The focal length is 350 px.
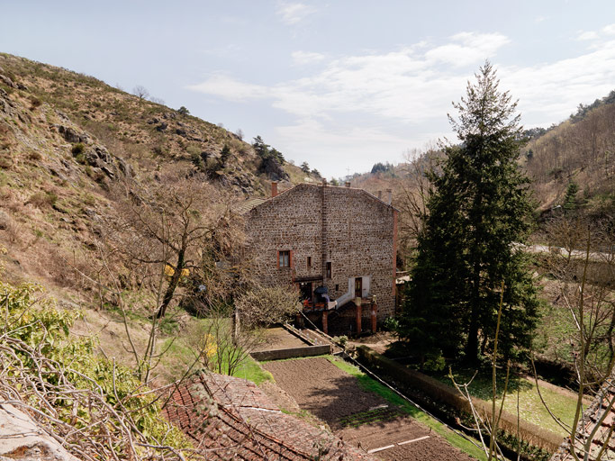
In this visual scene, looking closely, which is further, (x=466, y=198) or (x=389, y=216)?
(x=389, y=216)

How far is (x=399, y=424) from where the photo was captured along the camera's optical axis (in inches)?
534

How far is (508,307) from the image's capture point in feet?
59.3

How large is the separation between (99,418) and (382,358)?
17452 millimetres

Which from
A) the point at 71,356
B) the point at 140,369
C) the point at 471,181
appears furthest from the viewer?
the point at 471,181

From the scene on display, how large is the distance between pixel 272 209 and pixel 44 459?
22.2m

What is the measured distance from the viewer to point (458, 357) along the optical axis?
65.5ft

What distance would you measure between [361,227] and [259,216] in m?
7.98

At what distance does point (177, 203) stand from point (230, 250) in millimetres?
4837

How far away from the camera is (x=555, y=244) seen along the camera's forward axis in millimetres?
29375

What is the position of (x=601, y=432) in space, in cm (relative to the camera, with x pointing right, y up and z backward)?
(418, -287, -501)

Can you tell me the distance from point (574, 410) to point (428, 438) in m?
7.35

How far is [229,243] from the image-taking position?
71.6ft

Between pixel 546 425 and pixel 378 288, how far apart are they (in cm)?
1485

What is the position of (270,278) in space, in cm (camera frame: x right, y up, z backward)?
(-256, -335, -2450)

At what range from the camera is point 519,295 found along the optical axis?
1783cm

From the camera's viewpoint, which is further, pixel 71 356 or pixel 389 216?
pixel 389 216

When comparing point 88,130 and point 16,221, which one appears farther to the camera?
point 88,130

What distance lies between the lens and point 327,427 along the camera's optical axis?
12789 millimetres

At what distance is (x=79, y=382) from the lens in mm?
5664

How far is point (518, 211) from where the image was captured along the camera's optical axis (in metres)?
18.2

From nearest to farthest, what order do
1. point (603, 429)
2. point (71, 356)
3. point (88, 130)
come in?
point (603, 429) < point (71, 356) < point (88, 130)

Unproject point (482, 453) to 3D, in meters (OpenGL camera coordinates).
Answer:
(5.88, -7.50, -11.87)
